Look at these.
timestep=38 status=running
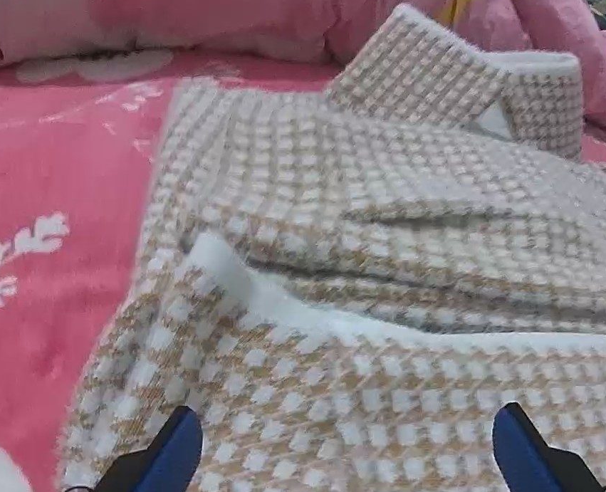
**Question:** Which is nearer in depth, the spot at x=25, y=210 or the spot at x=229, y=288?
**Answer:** the spot at x=229, y=288

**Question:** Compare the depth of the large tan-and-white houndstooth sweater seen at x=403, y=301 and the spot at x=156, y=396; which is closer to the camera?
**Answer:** the spot at x=156, y=396

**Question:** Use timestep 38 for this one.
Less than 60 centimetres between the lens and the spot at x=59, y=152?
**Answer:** yes

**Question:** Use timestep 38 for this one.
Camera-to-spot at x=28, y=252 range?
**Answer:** 21.1 centimetres

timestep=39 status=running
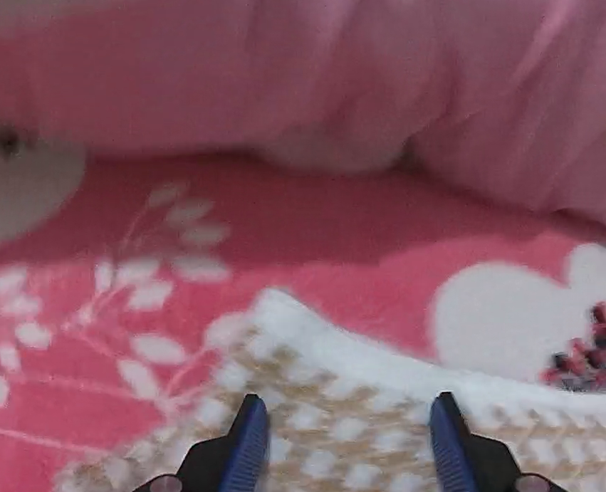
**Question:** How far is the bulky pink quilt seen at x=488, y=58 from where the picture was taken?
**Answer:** 15.7 centimetres

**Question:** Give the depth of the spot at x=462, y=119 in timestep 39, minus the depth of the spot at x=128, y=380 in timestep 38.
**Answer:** 4.3 centimetres

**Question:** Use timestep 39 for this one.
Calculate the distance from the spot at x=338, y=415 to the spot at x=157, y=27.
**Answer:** 13.7 centimetres

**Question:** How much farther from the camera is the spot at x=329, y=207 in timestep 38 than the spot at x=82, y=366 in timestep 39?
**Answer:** 7.0 centimetres

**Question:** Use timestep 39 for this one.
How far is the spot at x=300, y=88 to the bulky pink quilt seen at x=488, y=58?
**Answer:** 7.8 centimetres

